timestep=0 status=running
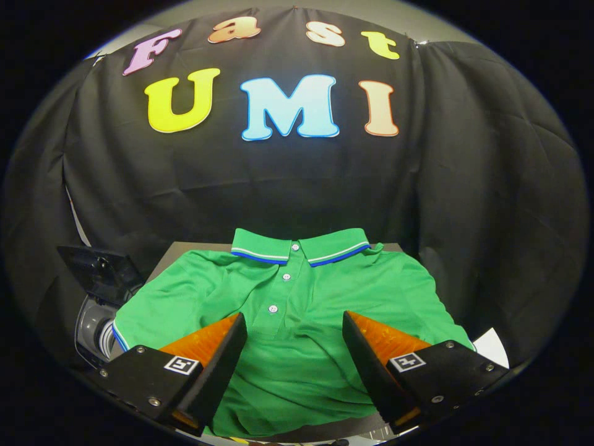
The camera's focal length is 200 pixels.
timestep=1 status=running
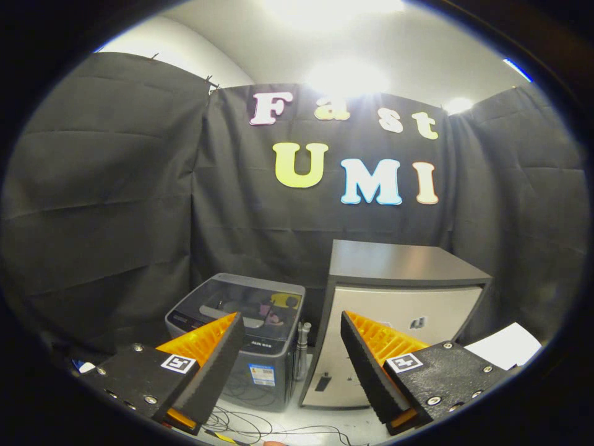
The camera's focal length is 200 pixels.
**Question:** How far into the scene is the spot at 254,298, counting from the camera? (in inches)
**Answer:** 24.8 inches

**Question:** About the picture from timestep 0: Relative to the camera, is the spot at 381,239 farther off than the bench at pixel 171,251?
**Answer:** yes

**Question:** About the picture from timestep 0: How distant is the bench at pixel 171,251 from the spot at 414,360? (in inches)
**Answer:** 13.2 inches

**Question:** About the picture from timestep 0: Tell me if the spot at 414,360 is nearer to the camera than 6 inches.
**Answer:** yes

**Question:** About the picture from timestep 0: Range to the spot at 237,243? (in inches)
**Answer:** 10.2 inches

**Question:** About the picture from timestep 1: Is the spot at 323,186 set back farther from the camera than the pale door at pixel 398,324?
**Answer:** yes

